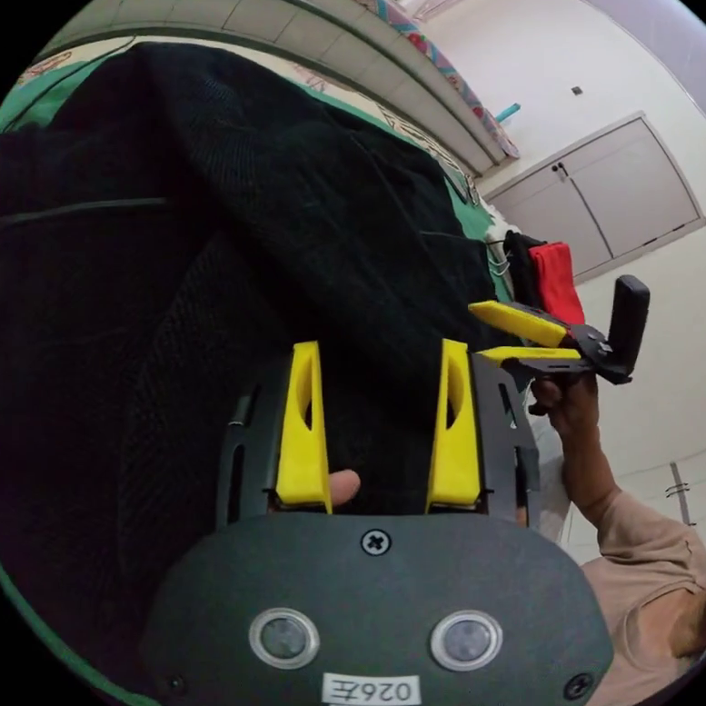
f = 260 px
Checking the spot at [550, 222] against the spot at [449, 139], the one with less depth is the spot at [449, 139].
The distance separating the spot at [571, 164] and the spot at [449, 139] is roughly 1.34 m.
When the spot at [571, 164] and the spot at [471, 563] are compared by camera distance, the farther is the spot at [571, 164].
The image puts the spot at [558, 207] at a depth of 1.72 m.
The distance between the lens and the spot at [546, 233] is 1.90 m.
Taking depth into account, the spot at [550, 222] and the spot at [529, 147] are 0.84 m apart.
